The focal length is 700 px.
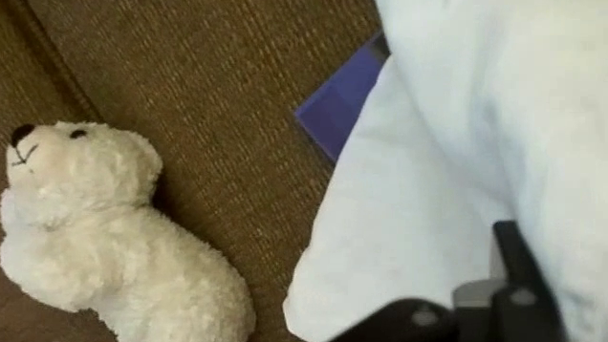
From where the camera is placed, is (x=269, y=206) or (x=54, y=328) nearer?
(x=269, y=206)

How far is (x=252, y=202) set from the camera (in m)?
0.375

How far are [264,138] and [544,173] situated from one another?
23.1 centimetres

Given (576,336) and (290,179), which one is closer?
(576,336)

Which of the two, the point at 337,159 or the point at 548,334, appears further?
the point at 337,159

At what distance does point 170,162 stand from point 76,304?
88mm

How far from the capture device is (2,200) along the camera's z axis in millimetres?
421

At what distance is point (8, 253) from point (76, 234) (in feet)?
0.125

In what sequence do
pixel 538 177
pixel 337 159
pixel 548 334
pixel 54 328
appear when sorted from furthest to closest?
pixel 54 328
pixel 337 159
pixel 538 177
pixel 548 334

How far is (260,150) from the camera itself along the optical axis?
359 millimetres

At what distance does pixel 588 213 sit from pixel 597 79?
3.1 cm

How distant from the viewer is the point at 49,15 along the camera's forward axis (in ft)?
1.355

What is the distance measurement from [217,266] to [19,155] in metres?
0.113

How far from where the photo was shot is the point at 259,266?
1.281ft

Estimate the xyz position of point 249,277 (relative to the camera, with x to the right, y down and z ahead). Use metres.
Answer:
(-0.030, 0.060, 0.399)

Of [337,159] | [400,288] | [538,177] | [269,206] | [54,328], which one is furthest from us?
[54,328]

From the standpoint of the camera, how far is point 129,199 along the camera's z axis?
1.273 ft

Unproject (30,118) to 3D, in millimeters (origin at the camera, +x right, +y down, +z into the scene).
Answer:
(-156, -30, 435)

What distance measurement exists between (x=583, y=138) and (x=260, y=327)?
0.997 ft

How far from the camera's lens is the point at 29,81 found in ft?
1.419

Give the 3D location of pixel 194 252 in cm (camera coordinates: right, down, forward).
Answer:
(-5.8, 4.4, 38.8)

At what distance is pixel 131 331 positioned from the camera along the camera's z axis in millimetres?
387

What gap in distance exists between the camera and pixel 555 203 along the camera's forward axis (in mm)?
130
